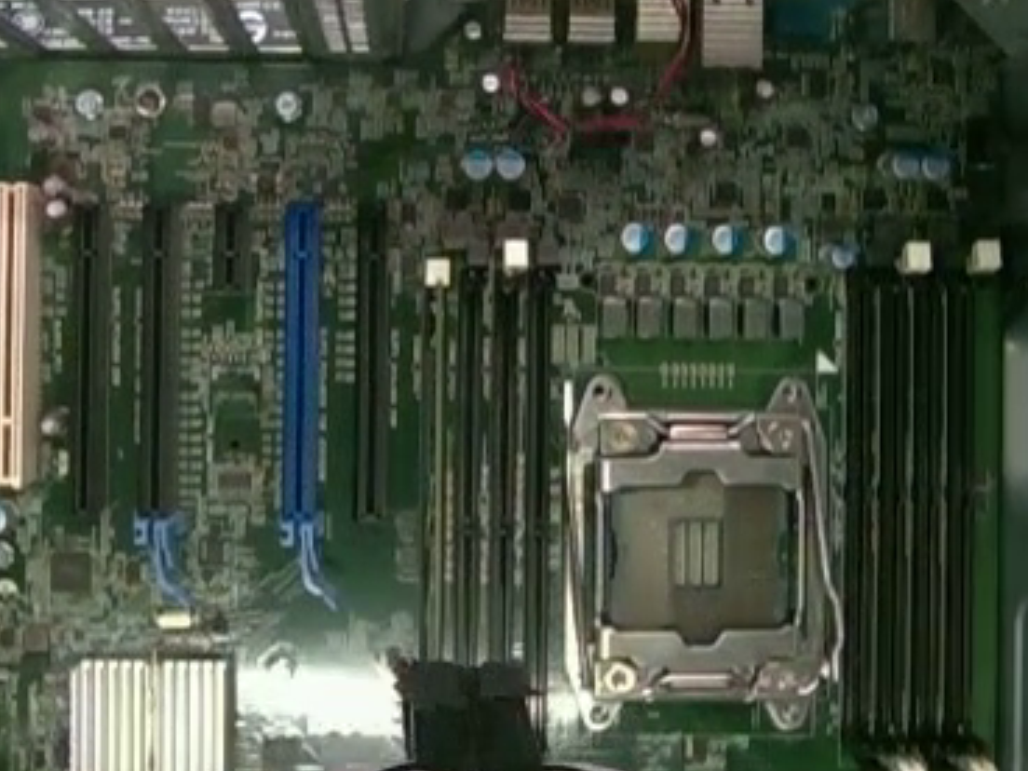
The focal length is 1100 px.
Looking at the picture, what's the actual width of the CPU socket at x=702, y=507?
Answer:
7.2 centimeters.
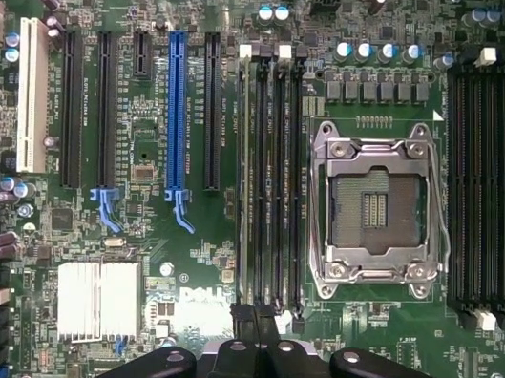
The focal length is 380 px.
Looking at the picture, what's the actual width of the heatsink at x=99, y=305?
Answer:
4.4 centimeters.
